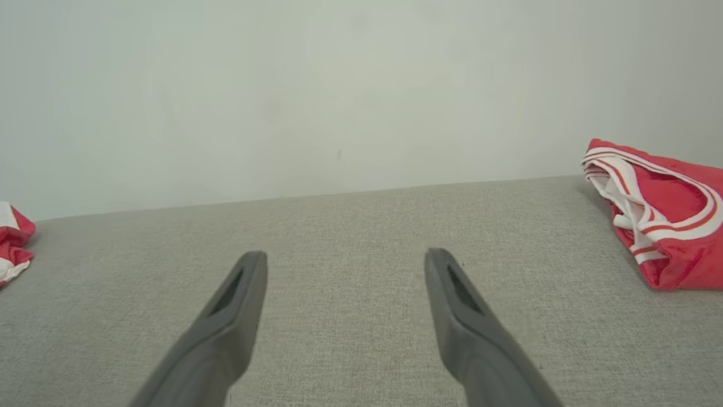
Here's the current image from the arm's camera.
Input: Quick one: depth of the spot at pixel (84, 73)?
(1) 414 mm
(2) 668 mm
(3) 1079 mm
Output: 2
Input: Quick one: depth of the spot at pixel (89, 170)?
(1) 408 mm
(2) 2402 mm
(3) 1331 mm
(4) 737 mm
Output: 4
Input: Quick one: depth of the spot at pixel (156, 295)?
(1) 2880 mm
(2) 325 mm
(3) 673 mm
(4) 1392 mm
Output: 2
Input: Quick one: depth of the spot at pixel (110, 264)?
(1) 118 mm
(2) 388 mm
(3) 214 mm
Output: 2
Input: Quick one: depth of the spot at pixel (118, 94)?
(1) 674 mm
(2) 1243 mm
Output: 1
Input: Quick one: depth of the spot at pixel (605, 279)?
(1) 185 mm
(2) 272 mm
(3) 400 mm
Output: 2
